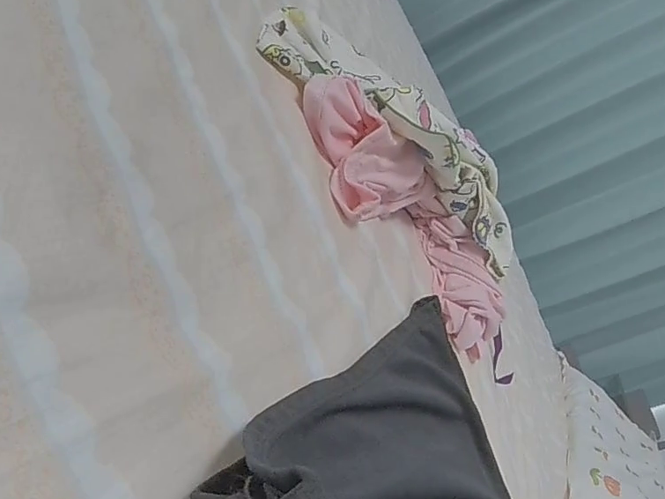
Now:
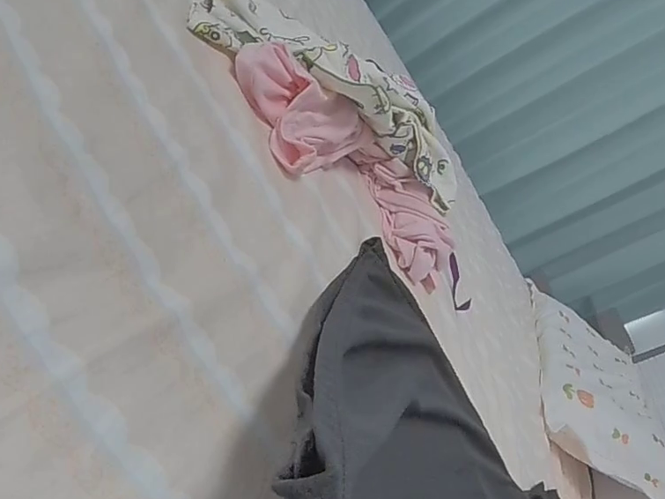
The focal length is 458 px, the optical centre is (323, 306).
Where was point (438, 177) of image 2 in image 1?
[495, 241]
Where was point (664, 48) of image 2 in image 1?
out of view
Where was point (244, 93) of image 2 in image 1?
[309, 126]
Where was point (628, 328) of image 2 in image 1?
[655, 412]
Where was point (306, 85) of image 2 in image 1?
[375, 126]
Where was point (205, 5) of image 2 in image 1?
[277, 28]
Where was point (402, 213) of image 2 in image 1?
[455, 275]
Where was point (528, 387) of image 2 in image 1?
[555, 469]
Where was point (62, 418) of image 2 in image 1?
[57, 490]
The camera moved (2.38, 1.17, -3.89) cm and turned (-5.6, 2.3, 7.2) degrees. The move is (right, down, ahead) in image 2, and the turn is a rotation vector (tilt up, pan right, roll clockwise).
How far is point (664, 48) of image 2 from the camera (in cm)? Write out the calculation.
Match in image 1: out of view, so can't triangulate
Depth by eye ≈ 120.0 cm
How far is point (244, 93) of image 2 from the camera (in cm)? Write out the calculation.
Match in image 1: (309, 126)
Lens distortion: too large to triangulate
Depth by eye ≈ 39.4 cm
